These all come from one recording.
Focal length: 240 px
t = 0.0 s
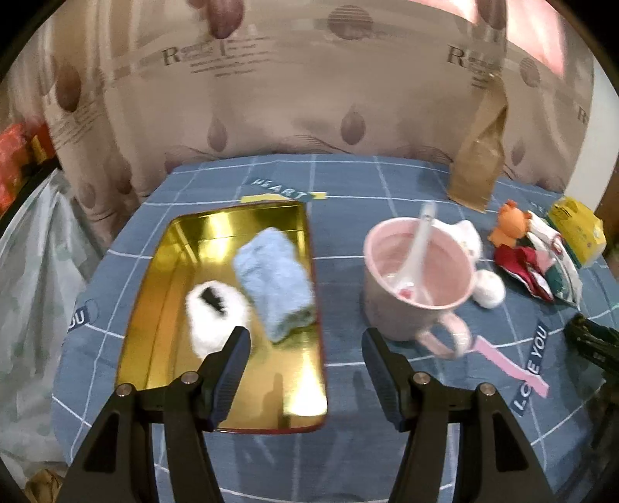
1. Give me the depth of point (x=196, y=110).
378 mm.
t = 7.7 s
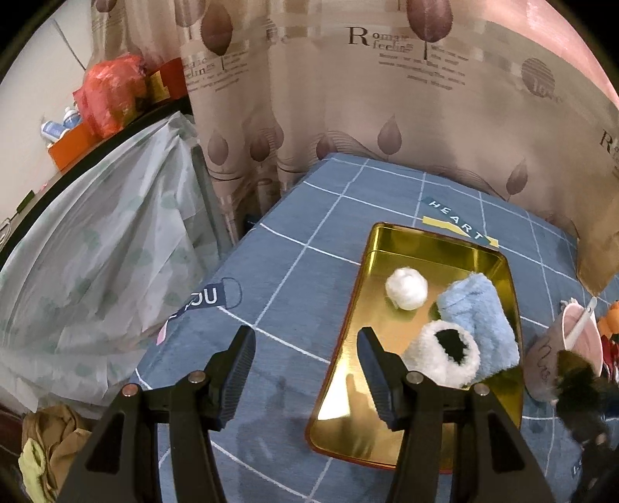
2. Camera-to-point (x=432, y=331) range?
166 mm.
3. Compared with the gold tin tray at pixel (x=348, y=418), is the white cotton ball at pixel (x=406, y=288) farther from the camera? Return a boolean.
True
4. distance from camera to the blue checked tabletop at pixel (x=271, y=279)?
277 mm.
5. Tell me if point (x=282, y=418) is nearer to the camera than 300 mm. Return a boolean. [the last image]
True
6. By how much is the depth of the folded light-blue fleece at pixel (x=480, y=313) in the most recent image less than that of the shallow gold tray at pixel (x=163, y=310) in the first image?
52 mm.
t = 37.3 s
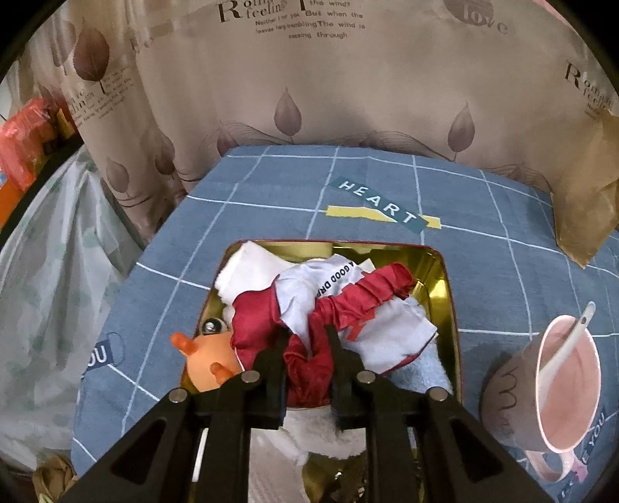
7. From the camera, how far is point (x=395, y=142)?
331 mm.
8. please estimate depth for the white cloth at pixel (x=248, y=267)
172 mm.
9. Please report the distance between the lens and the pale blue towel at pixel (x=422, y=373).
119 mm.
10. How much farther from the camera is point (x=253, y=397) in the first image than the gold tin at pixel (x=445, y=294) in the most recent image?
33 mm.
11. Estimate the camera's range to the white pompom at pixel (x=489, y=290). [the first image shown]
199 mm.
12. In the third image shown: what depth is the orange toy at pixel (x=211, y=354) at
113 mm.
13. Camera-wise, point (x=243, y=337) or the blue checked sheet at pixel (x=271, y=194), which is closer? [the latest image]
Point (x=243, y=337).
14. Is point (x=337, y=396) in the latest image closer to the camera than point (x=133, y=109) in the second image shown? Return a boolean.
True
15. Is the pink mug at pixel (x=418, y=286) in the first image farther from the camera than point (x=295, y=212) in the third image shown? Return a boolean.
False
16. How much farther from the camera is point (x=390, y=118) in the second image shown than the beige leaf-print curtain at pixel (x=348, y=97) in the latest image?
87 mm.
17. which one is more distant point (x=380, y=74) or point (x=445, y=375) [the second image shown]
Point (x=380, y=74).
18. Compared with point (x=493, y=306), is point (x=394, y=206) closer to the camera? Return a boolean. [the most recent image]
False
